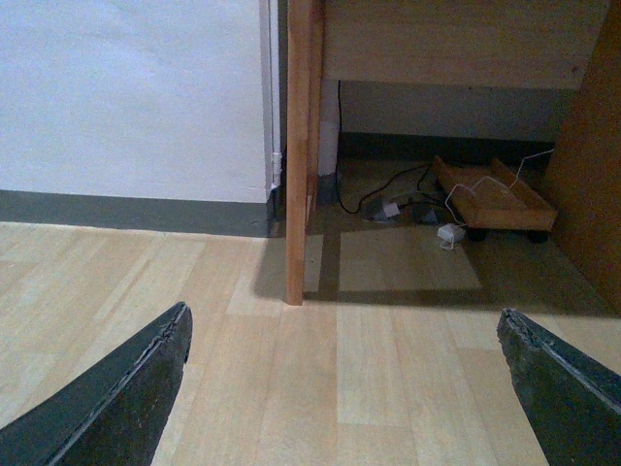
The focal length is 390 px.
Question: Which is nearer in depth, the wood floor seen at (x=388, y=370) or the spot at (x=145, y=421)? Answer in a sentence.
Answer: The spot at (x=145, y=421) is closer.

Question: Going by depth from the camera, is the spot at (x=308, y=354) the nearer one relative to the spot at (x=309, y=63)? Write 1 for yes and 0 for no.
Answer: 0

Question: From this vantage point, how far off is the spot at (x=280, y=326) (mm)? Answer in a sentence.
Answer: The camera is 823 millimetres from the spot at (x=280, y=326).

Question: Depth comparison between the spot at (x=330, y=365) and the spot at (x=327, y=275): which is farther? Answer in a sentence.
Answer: The spot at (x=327, y=275) is farther.

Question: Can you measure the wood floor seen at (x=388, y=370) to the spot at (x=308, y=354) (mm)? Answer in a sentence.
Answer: It's about 156 millimetres.

